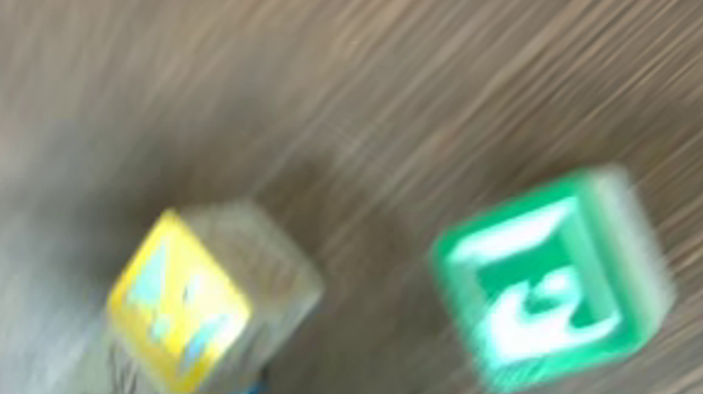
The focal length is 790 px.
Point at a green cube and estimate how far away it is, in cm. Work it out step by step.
Position in the image: (553, 278)
Edge pixels: (521, 198), (592, 364)
Size in pixels = sqrt((592 - 521)**2 + (364 - 198)**2) = 181 px
Physical size ~ 2.9 cm
Distance = focal length * physical size / size in pixels = 790 * 2.9 / 181 = 12.7 cm
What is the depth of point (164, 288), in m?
0.165
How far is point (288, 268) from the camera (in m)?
0.181
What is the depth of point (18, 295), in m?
0.233
